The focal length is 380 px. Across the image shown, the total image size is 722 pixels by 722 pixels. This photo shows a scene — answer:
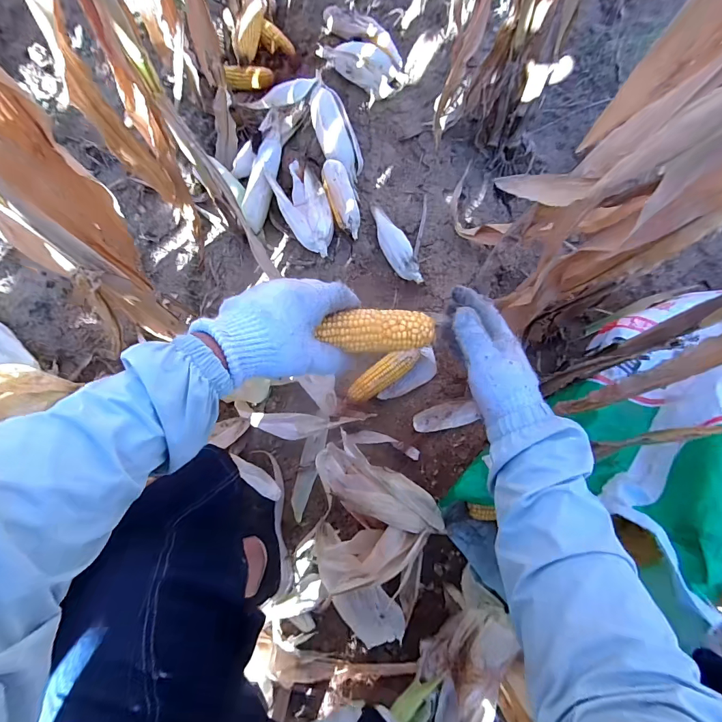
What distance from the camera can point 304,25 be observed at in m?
1.006

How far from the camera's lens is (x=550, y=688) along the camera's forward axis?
0.893 ft

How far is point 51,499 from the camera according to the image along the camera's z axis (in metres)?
0.215

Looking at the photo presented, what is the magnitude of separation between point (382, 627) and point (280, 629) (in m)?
0.166

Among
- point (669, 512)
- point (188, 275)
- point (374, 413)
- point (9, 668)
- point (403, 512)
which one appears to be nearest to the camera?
point (9, 668)

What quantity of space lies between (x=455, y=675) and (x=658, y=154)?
724 mm

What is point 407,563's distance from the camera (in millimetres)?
621

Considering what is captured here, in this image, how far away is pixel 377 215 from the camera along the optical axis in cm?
87.3

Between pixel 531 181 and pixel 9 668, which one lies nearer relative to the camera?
pixel 9 668

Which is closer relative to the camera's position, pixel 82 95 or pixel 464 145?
pixel 82 95

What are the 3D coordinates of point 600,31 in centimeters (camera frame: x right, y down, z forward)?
(63.3, -87.2, 101.2)

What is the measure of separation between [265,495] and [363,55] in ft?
3.271

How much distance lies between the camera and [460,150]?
0.926m

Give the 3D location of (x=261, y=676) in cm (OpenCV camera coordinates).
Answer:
(-15.1, 47.6, 57.7)

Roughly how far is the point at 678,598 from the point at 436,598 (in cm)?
39.2

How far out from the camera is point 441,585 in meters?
0.681

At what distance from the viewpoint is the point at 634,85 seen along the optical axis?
384 mm

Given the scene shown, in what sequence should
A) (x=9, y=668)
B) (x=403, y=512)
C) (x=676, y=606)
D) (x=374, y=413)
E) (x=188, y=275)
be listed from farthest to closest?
(x=188, y=275) → (x=374, y=413) → (x=403, y=512) → (x=676, y=606) → (x=9, y=668)

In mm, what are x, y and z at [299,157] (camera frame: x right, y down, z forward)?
(-153, -502, 945)

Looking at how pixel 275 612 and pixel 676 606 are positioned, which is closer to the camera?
pixel 676 606

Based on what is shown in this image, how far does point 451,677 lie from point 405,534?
22.2 cm

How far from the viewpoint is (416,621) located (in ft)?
2.169

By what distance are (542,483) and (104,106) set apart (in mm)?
744
